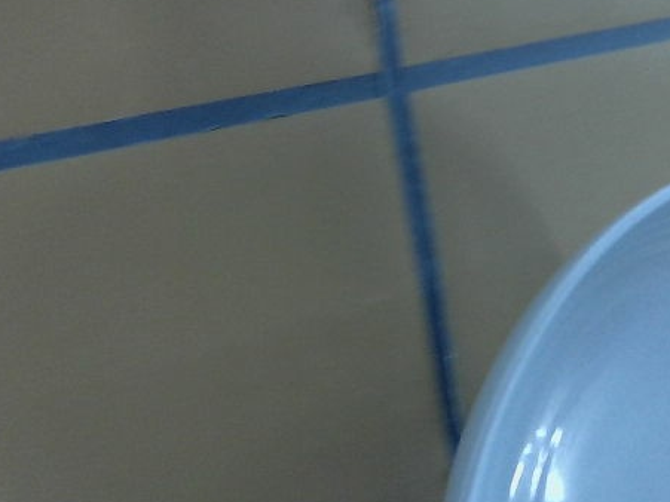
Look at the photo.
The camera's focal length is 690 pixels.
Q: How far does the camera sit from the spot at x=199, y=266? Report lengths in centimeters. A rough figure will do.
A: 24 cm
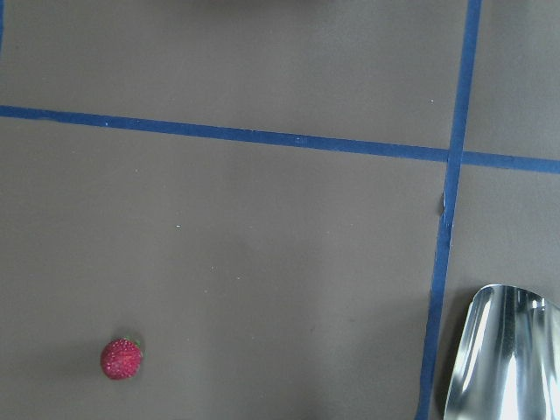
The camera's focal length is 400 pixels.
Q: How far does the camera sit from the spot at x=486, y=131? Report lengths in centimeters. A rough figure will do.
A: 31 cm
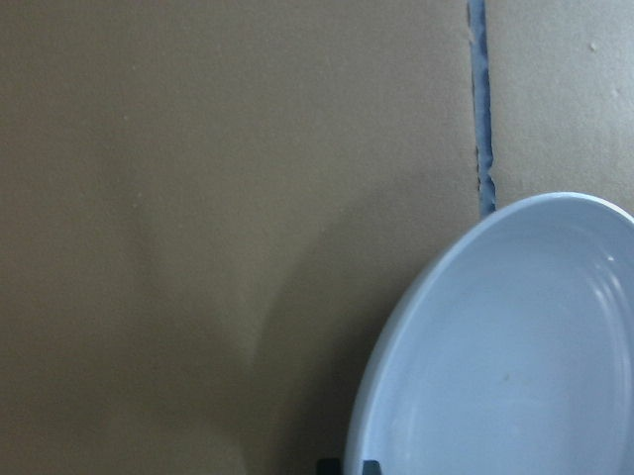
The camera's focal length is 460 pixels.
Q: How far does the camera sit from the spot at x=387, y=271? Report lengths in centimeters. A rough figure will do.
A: 18 cm
